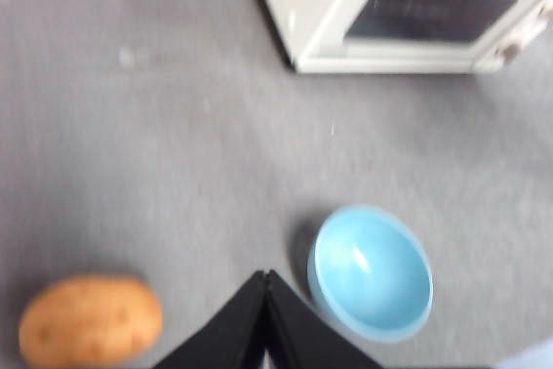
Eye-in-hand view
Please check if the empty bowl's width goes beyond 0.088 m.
yes
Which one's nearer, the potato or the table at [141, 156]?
the potato
